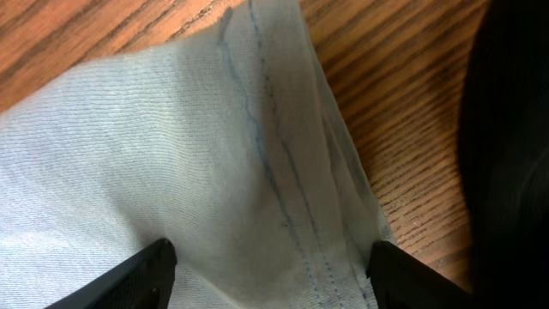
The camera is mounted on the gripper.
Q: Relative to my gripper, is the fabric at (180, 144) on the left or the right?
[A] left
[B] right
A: [A]
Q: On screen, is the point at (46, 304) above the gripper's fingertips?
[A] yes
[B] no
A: [B]
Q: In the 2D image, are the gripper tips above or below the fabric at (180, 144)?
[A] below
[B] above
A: [A]
